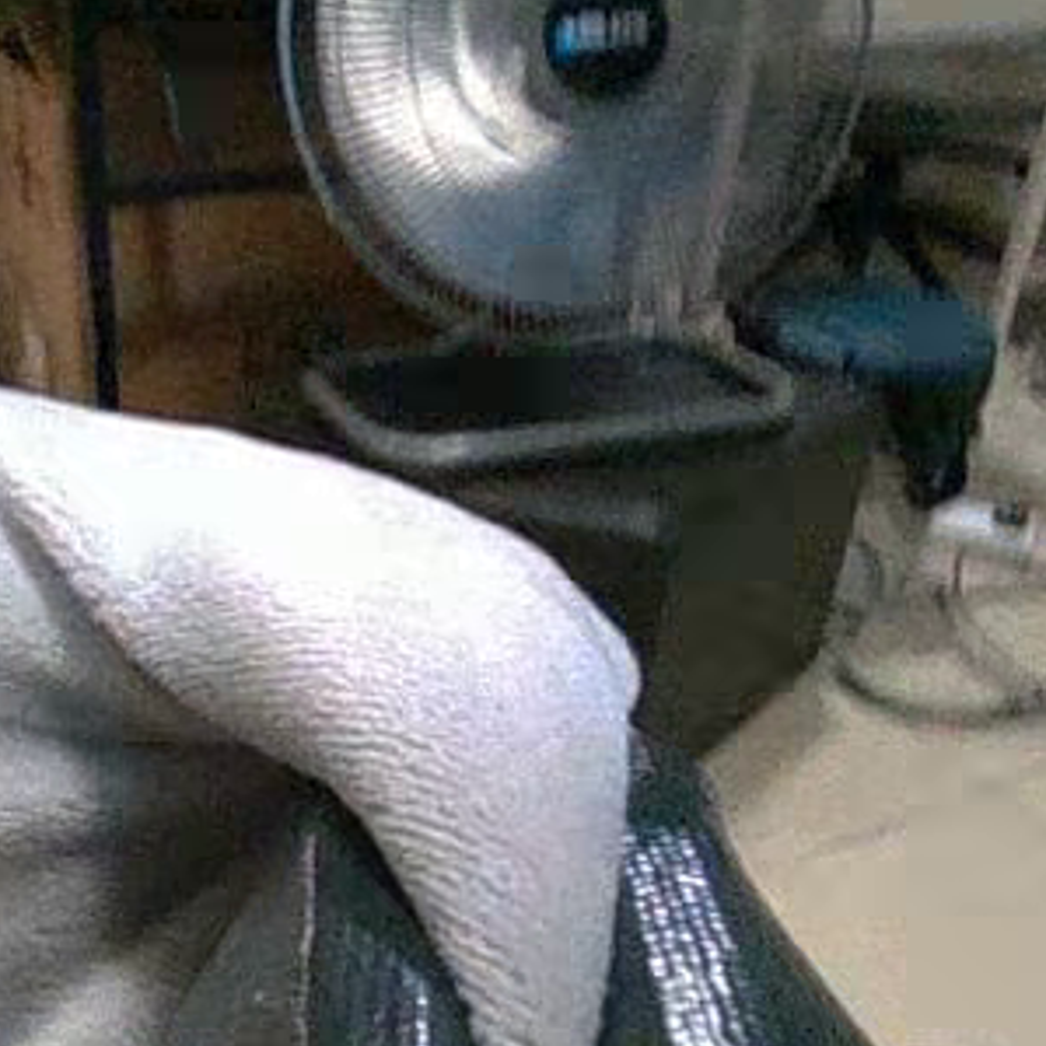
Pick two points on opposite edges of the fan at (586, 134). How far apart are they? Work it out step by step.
True size: about 41.6 cm
Edge pixels: (299, 134), (848, 134)
Size in pixels = 848 - 299 = 549 px
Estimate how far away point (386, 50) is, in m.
0.98
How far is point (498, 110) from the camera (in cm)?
100.9
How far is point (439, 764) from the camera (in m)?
0.08
